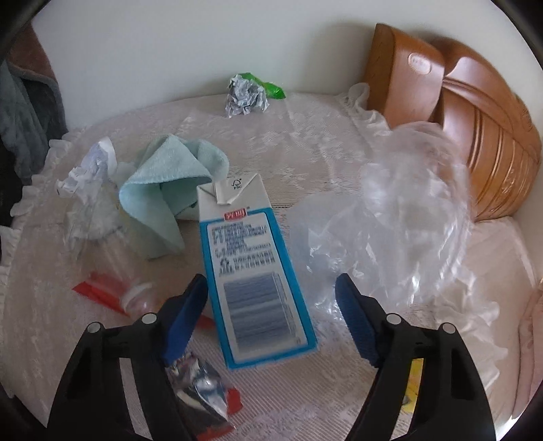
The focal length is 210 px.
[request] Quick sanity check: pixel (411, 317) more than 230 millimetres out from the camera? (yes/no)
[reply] No
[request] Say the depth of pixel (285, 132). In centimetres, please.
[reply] Looks like 26.7 centimetres.
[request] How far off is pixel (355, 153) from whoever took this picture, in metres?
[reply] 0.248 metres or so.
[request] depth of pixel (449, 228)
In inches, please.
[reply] Looks like 6.8 inches.
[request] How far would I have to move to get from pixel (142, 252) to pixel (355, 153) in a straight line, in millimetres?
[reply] ~270 millimetres
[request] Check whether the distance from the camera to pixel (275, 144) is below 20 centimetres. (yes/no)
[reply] No
